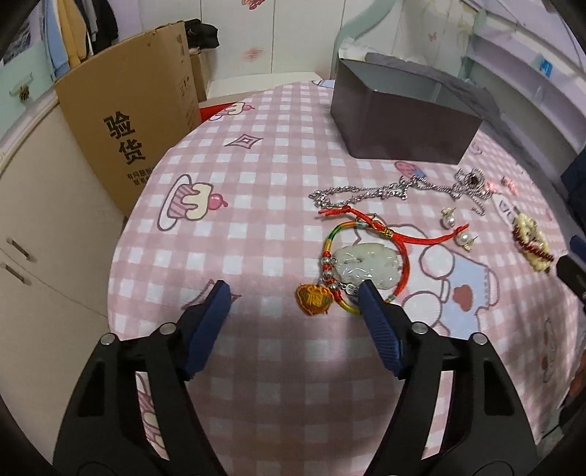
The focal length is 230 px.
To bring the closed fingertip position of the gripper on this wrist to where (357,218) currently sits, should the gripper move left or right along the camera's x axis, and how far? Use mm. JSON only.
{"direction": "right", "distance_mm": 44}

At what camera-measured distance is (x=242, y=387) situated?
90 millimetres

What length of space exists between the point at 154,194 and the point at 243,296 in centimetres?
11.2

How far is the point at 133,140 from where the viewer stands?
1.942 ft

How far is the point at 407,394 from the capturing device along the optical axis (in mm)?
43

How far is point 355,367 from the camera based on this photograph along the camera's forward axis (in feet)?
0.322

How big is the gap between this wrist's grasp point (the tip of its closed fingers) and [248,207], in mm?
61

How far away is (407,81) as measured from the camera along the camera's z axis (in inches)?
8.03

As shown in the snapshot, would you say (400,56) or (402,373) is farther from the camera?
(400,56)

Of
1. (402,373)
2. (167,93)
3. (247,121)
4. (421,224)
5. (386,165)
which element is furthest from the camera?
(167,93)

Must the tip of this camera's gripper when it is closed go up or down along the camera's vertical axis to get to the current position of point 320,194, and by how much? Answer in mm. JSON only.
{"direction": "up", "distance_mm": 58}

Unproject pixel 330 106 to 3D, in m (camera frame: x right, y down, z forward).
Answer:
(0.041, -0.136, 0.230)

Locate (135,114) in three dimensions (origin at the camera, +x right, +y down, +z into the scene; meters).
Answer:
(-0.504, -0.353, 0.522)

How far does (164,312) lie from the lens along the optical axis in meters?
0.108

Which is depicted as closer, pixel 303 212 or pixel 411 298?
pixel 411 298

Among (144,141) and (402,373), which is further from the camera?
(144,141)

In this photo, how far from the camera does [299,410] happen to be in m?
0.084

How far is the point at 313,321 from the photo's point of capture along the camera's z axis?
113 mm

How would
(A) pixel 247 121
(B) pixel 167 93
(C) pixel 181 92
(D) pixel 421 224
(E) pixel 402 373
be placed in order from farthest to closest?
(C) pixel 181 92 → (B) pixel 167 93 → (A) pixel 247 121 → (D) pixel 421 224 → (E) pixel 402 373

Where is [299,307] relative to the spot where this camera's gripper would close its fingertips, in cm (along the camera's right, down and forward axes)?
(0.3, 0.9, -1.4)

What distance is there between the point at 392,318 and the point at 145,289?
13.6 cm

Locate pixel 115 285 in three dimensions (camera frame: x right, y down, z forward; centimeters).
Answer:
(-12.0, 4.0, 11.3)

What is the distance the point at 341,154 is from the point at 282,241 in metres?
0.103

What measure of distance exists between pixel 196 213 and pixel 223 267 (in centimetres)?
4.8

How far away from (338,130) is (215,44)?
3.557 feet

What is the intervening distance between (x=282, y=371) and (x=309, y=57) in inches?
58.29

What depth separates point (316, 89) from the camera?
275mm
